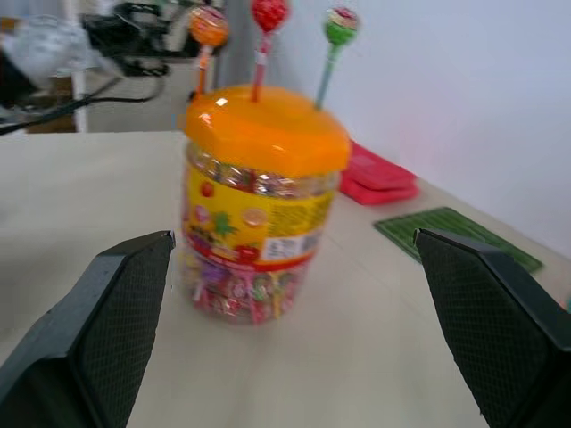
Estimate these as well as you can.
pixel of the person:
Not in the image
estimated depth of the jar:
27.5 cm
